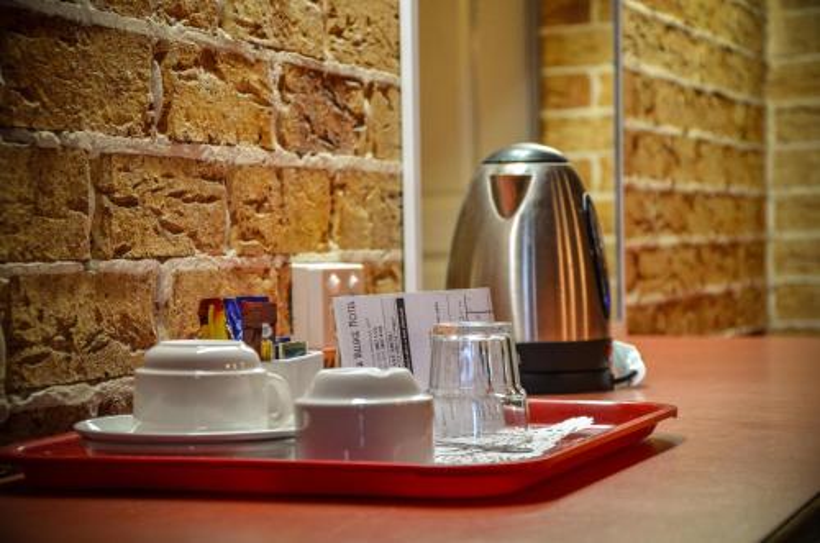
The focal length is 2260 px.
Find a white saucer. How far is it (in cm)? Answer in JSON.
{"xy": [135, 435], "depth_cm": 154.7}
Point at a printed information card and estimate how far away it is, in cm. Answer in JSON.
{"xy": [400, 325], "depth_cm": 181.5}
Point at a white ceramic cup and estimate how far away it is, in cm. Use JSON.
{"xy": [209, 389], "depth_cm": 155.5}
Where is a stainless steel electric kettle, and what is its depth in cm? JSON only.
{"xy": [538, 264], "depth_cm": 204.2}
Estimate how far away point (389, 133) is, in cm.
225.8
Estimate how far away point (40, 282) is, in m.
1.698
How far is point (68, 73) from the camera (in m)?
1.722
